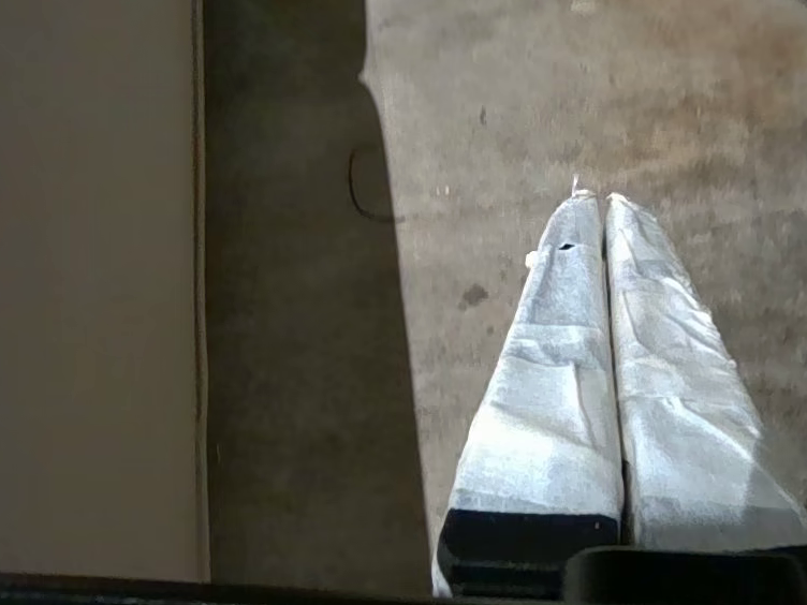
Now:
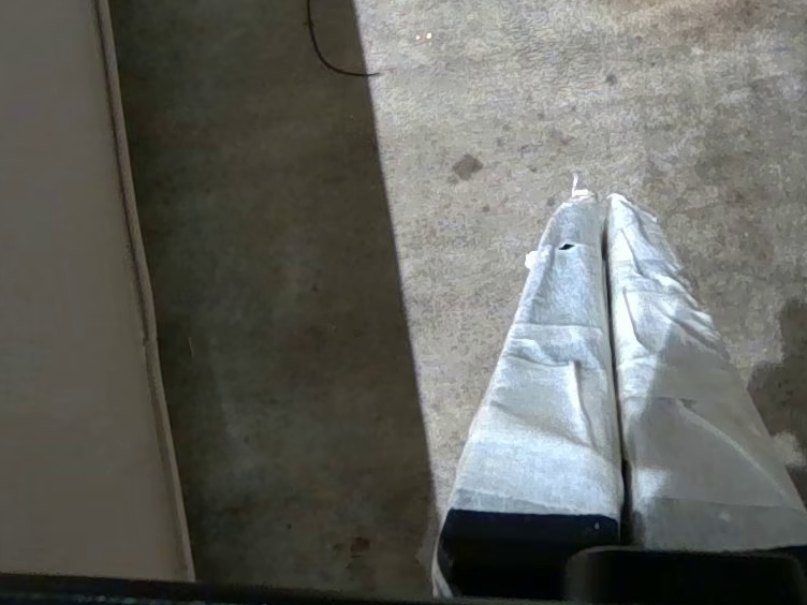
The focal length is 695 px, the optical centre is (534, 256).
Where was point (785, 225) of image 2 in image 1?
[747, 344]
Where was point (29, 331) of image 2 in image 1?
[129, 377]
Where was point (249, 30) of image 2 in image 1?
[299, 184]
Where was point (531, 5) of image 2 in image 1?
[531, 168]
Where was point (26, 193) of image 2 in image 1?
[141, 272]
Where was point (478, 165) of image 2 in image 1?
[484, 294]
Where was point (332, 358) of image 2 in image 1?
[346, 465]
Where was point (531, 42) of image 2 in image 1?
[530, 196]
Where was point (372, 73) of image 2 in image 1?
[398, 219]
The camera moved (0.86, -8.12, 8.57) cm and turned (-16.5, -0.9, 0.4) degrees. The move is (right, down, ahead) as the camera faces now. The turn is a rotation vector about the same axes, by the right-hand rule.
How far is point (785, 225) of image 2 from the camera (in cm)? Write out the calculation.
In image 1: (747, 344)
Lens distortion: small
Without the rotation = (747, 344) rotated by (16.5, 0.9, -0.4) degrees = (760, 141)
Parallax in y = 141 − 225 = -84 px
Pixels from centre = 141 − 256 = -115 px
Depth = (focal length × move down − pixels from centre × move ahead) ÷ parallax = (695 × (-8.12) − (-115) × 8.57) ÷ (-84) = (-5643.4 − (-985.55)) ÷ (-84) = -4657.85 ÷ (-84) = 55.5 cm
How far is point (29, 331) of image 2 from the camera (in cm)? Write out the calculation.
In image 1: (129, 377)
Lens distortion: small
Without the rotation = (129, 377) rotated by (16.5, 0.9, -0.4) degrees = (147, 178)
Parallax in y = 178 − 331 = -153 px
Pixels from centre = 178 − 256 = -78 px
Depth = (focal length × move down − pixels from centre × move ahead) ÷ parallax = (695 × (-8.12) − (-78) × 8.57) ÷ (-153) = (-5643.4 − (-668.46)) ÷ (-153) = -4974.94 ÷ (-153) = 32.5 cm
